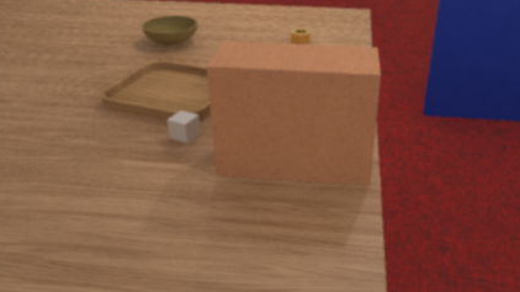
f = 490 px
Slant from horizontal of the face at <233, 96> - 90°
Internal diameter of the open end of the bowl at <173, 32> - 103 millimeters
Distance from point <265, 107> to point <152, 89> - 326 millimeters
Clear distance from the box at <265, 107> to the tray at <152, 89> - 74 millimeters
